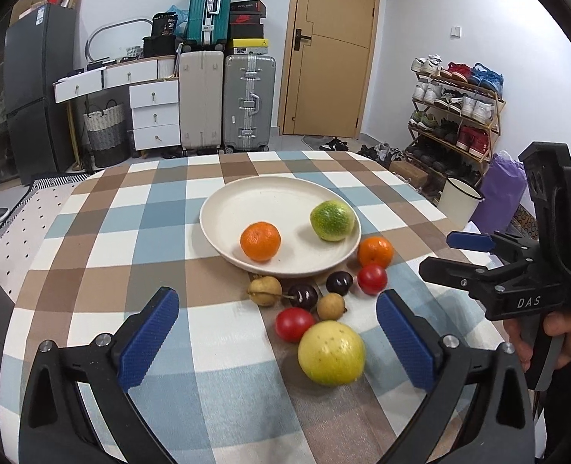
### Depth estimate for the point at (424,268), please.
Approximately 24.9 centimeters

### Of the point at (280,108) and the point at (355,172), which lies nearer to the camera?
The point at (355,172)

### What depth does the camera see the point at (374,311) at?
Approximately 25.8 centimeters

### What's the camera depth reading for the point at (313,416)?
Approximately 16.0 centimeters

